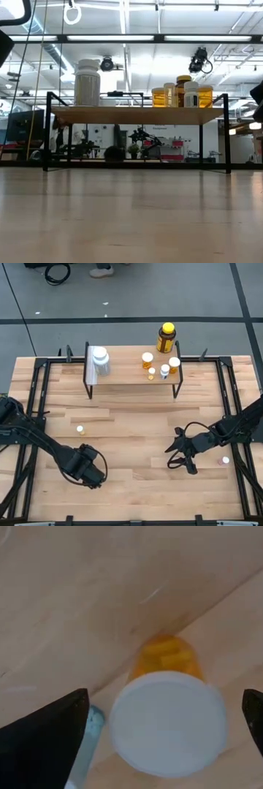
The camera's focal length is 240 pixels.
Q: Tell me the sideways distance I'd have to cover to line up with the small orange bottle located at (x=166, y=711). Give it in inches.
A: left by 0.1 in
